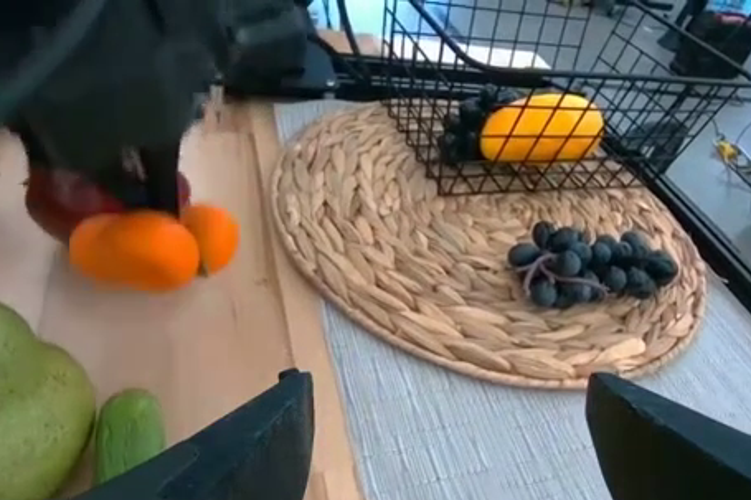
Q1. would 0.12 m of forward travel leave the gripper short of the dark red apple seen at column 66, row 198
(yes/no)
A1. yes

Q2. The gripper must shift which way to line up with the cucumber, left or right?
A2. left

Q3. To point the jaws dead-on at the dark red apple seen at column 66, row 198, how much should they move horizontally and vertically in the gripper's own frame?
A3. 0.182 m to the left, 0.010 m up

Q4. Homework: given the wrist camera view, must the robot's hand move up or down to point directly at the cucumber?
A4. down

